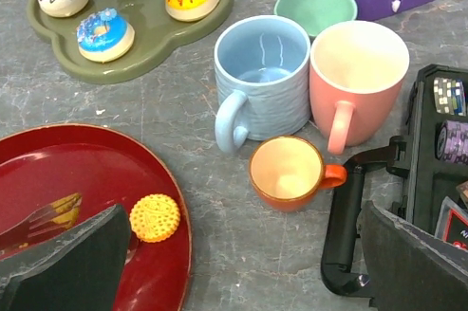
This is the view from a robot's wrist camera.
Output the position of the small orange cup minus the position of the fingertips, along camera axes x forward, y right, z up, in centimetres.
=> [20.5, 3.8, 1.4]
